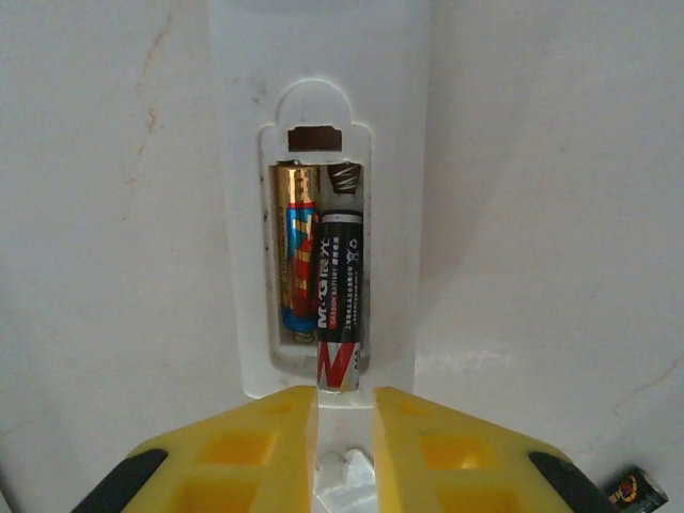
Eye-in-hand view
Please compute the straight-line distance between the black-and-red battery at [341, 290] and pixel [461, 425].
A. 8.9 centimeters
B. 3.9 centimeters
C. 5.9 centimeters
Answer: B. 3.9 centimeters
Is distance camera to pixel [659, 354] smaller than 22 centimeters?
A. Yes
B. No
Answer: A. Yes
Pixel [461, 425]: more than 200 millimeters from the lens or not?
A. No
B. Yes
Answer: A. No
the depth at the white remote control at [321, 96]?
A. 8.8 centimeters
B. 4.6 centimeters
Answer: A. 8.8 centimeters
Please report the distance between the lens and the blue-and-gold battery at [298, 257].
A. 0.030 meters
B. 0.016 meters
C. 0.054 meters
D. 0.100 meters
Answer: D. 0.100 meters
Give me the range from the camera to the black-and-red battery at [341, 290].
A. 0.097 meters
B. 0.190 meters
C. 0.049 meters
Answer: A. 0.097 meters
